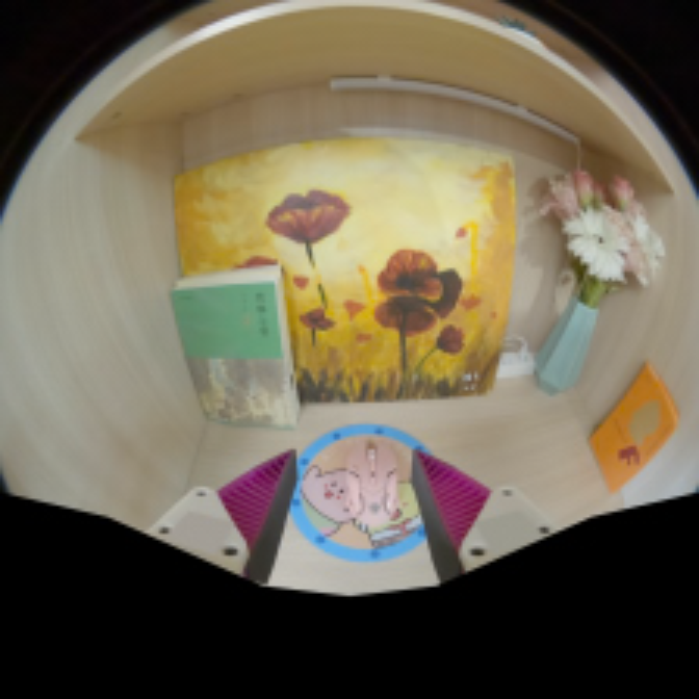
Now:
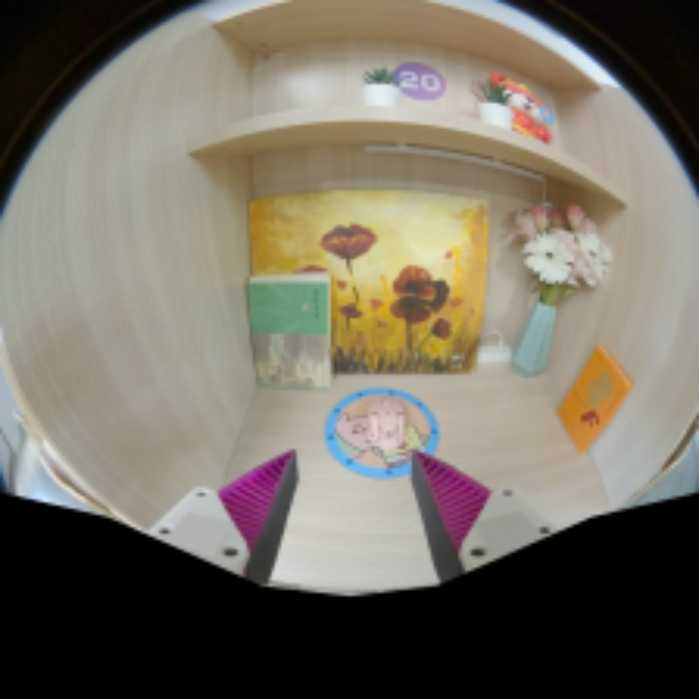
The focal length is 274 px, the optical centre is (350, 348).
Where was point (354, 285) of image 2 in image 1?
[319, 282]
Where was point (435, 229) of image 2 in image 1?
[440, 194]
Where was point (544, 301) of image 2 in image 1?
[585, 300]
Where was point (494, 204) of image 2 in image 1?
[520, 164]
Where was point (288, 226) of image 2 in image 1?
[222, 203]
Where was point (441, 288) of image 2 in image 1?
[450, 282]
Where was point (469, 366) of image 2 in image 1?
[485, 387]
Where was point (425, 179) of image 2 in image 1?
[422, 126]
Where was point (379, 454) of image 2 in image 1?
[362, 527]
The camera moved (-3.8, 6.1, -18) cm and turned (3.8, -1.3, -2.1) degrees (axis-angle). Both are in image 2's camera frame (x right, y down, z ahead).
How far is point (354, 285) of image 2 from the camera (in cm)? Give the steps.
In image 1: (319, 282)
Lens distortion: small
Corrected for the turn = (319, 282) rotated by (-3.8, 1.3, 2.1) degrees = (328, 300)
Parallax in x = 328 - 354 = -26 px
Pixels from centre = 328 - 350 = -22 px
Depth = (focal length · move right - pixels from centre · move ahead) / parallax = (274 · (-3.8) - (-22) · (-18)) / (-26) = (-1041.2 - 396) / (-26) = -1437.2 / (-26) = 55.3 cm
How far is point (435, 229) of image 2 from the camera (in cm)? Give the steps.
In image 1: (440, 194)
Lens distortion: too large to triangulate
Depth by eye ≈ 48.4 cm
